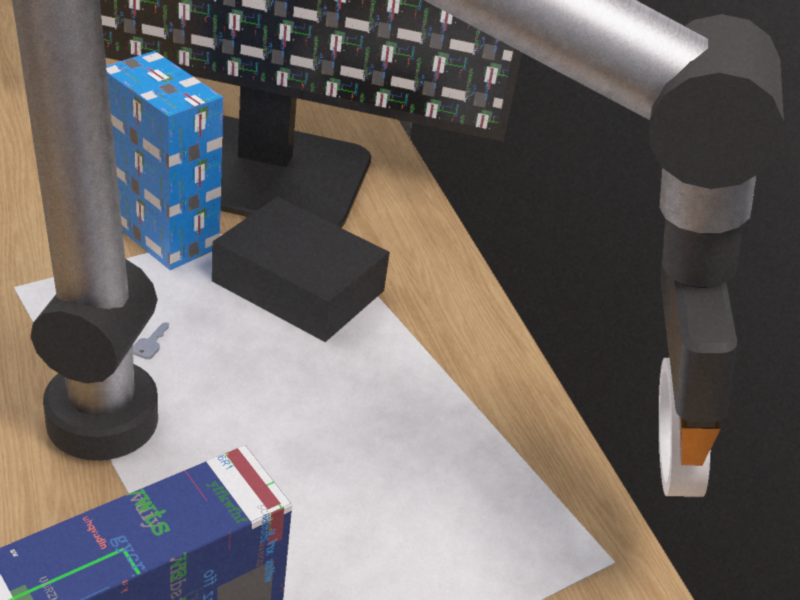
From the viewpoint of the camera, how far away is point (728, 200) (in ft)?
2.016

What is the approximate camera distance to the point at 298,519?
85.5cm

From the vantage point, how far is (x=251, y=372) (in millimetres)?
973

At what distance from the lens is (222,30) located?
1111 mm

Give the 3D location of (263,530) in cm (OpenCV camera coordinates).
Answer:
(-8.2, 13.9, 67.3)

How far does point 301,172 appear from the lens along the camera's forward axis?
1205mm

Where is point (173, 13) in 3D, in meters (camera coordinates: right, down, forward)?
(-0.225, -0.285, 1.111)

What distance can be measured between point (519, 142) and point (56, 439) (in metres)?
1.033

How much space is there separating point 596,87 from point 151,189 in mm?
546

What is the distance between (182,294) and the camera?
1042mm

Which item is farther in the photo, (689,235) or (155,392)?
(155,392)

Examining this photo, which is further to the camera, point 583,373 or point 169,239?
point 583,373

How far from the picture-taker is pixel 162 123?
0.969 meters

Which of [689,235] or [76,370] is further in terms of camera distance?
[76,370]

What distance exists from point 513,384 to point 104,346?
1.240 ft

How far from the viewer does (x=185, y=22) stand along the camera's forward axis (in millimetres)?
1114

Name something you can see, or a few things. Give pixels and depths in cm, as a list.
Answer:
- box [166,157]: 98.7 cm

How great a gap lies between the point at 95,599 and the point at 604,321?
1042 mm
